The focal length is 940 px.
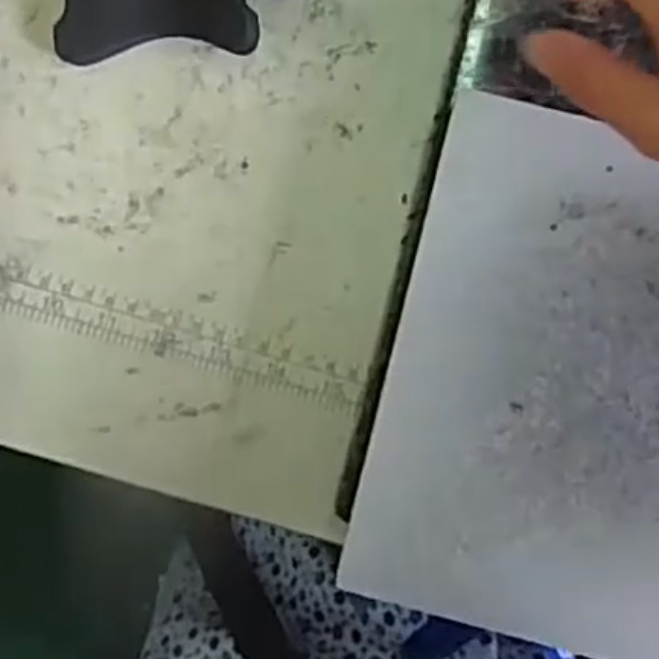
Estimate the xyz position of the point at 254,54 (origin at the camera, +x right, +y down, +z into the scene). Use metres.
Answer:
(-0.034, -0.124, 0.413)

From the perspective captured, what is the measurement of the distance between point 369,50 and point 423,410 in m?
0.164

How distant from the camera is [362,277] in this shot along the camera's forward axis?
1.349 feet

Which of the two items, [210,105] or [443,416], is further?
[210,105]

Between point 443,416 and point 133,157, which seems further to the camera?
point 133,157

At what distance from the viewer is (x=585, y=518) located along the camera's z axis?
36.3cm

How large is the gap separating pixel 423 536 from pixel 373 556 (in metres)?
0.020

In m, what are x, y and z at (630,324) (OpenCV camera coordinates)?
(0.115, -0.003, 0.363)

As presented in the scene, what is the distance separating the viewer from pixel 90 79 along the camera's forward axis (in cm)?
41.5

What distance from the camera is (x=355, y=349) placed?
0.411 meters

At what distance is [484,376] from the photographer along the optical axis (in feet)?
1.192

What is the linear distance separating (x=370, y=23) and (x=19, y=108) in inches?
6.42

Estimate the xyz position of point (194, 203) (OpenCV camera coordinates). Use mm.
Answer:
(-60, -56, 413)

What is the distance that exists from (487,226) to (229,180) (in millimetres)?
120

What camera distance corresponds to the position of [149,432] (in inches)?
16.24

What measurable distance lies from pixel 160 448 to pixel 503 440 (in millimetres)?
146

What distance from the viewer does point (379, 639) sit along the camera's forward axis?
45.8 centimetres

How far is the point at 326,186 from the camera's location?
16.29 inches

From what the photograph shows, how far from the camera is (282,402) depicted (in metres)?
0.412

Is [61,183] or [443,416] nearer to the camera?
[443,416]

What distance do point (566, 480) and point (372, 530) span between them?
75 mm
